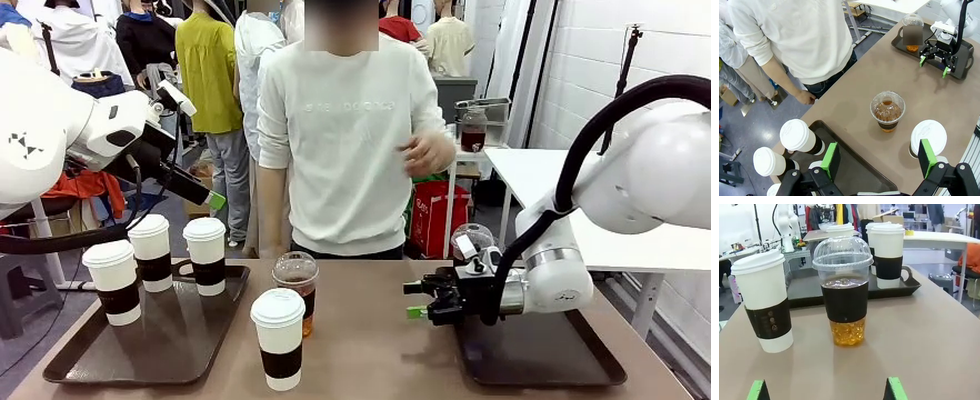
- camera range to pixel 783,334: 13.4 in
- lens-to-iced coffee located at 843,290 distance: 11.8 in
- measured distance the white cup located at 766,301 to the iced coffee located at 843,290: 4.7 in
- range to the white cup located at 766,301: 11.9 in
